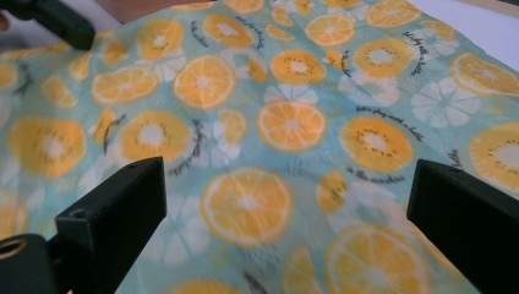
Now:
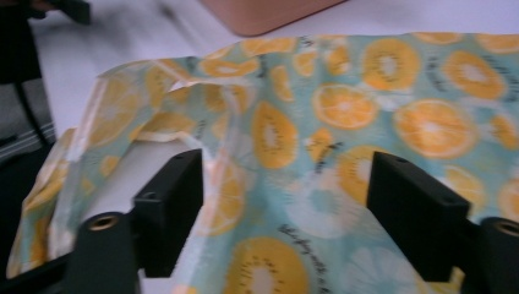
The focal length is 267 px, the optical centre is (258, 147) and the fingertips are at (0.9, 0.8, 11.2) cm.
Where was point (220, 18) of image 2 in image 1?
[104, 9]
